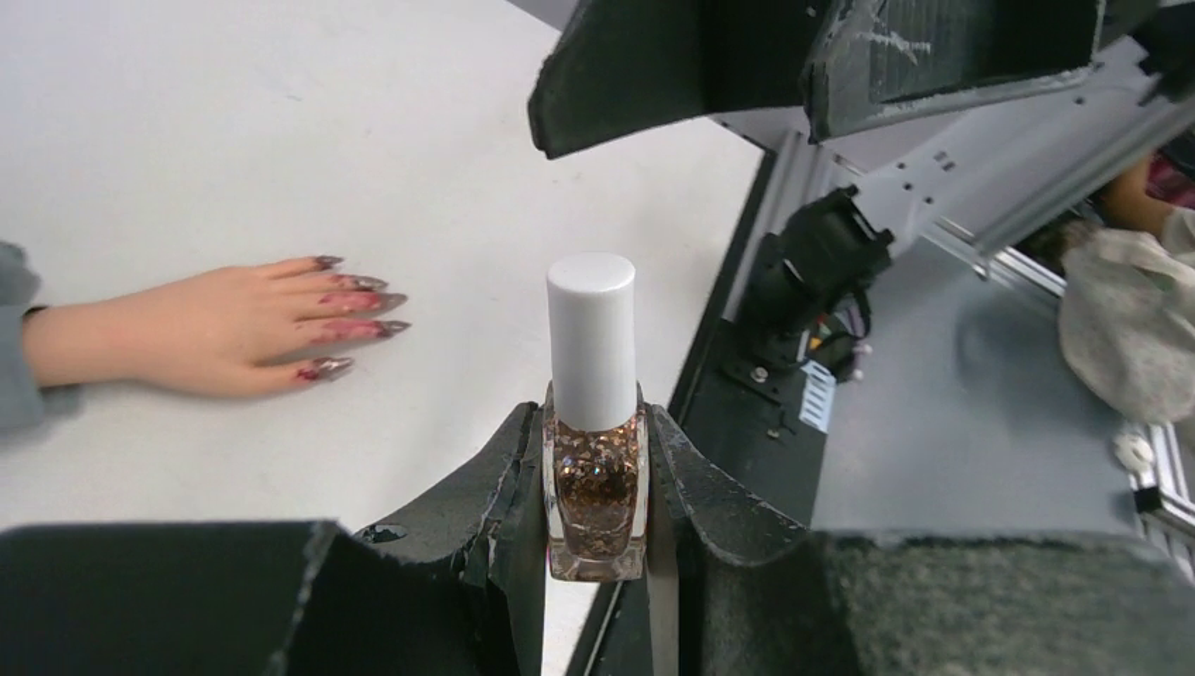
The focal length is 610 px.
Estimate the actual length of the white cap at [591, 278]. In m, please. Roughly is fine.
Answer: Around 0.03 m long.
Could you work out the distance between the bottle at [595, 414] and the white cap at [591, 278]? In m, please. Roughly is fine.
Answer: ~0.03 m
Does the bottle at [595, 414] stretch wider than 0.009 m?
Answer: Yes.
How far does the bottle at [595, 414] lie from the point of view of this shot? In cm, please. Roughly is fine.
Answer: It's roughly 11 cm from the lens.
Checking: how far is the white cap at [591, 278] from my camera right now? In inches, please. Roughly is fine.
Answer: The depth is 4 in.
